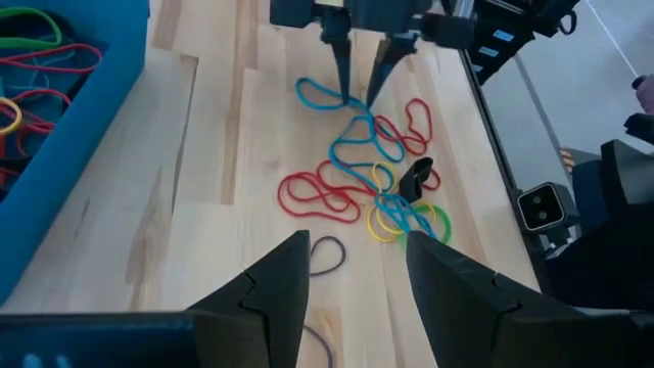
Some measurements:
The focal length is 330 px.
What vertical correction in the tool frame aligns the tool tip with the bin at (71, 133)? 0.7 inches up
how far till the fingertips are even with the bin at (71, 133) About 3.9 inches
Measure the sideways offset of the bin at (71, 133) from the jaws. 6.5 inches left
